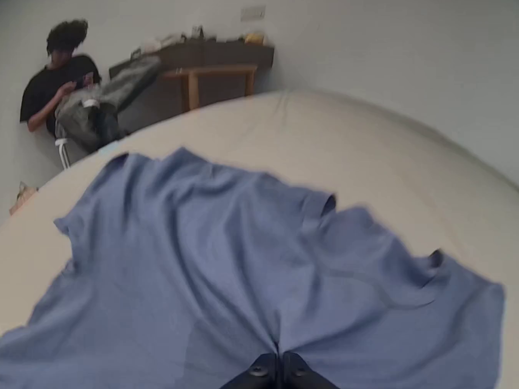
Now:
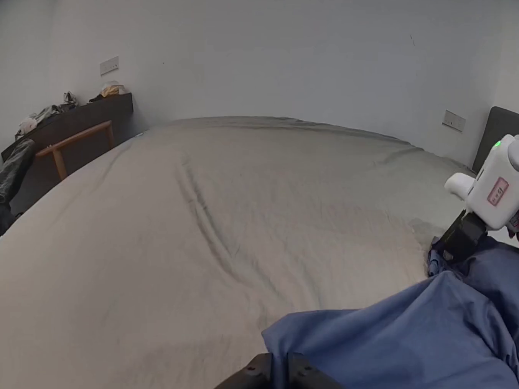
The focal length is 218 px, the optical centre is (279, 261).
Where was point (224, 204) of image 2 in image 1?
[458, 223]
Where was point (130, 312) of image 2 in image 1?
[436, 324]
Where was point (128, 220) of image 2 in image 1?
[372, 196]
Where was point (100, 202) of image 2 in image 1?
[306, 152]
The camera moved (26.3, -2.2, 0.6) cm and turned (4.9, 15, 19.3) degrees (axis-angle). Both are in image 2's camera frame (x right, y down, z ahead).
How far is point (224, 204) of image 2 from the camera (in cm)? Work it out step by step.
In image 1: (458, 223)
Lens distortion: too large to triangulate
Depth by eye ≈ 33.3 cm
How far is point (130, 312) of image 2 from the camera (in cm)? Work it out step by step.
In image 1: (436, 324)
Lens distortion: too large to triangulate
Depth by eye ≈ 18.5 cm
